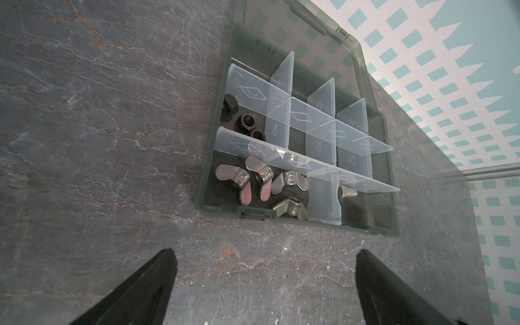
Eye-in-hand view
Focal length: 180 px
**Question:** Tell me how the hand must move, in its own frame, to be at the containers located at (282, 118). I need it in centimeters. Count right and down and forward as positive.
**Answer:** [2.5, -3.1, 14.5]

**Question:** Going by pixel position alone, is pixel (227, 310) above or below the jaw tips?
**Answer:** below

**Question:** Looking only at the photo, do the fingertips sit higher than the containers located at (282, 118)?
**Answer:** no

